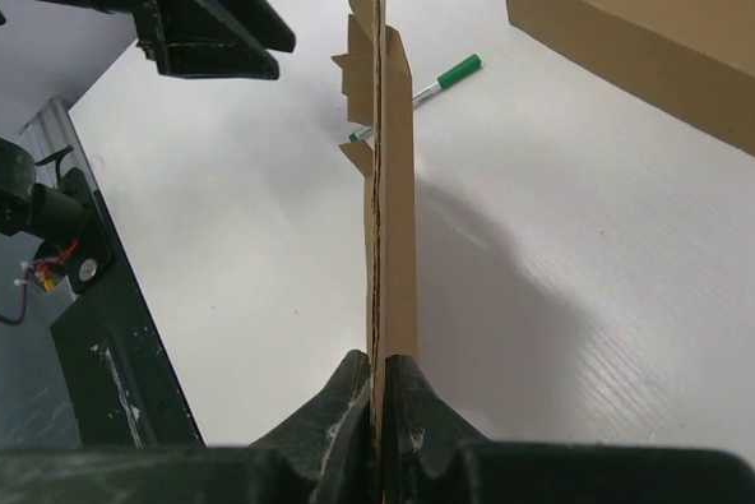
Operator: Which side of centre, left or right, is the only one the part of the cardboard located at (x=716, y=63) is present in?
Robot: Right.
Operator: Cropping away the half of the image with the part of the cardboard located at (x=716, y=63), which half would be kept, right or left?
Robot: Left.
